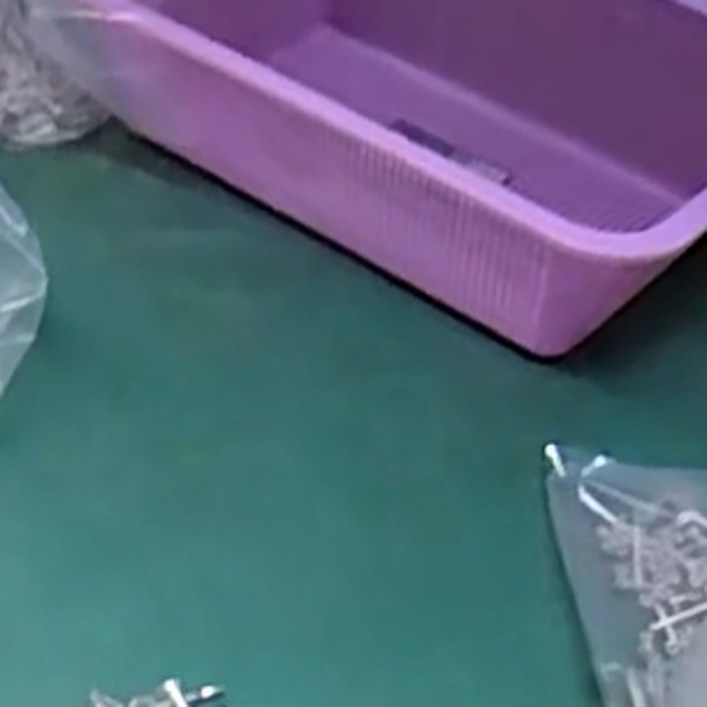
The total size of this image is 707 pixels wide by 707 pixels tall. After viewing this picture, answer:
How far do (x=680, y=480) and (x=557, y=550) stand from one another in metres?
0.054

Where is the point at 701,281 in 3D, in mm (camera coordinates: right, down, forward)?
(151, -30, 627)

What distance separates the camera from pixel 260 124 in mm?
568

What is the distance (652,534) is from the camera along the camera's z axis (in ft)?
1.614

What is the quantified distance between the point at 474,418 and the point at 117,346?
141 mm

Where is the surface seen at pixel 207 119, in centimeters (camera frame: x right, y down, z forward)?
(-6.1, -9.7, 58.9)

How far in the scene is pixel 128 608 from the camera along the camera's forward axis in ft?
1.439

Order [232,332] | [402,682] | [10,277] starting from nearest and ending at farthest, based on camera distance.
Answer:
[402,682]
[10,277]
[232,332]

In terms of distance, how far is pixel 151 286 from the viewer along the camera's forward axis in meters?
0.570

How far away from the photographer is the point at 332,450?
508mm

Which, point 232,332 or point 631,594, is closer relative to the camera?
point 631,594

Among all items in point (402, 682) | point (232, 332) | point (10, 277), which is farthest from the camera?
point (232, 332)

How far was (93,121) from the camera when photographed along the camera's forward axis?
0.643 meters

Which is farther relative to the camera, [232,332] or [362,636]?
[232,332]

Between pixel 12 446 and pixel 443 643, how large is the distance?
16.8cm

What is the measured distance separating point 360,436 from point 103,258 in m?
0.149

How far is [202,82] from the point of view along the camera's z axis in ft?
1.877

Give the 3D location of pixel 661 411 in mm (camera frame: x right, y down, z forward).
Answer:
(121, 23, 560)

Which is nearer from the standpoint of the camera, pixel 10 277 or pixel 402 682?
pixel 402 682

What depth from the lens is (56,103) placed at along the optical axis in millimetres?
635

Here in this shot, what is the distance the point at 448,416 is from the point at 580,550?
0.248 feet

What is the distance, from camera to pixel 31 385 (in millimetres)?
516

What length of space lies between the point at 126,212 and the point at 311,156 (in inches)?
3.84
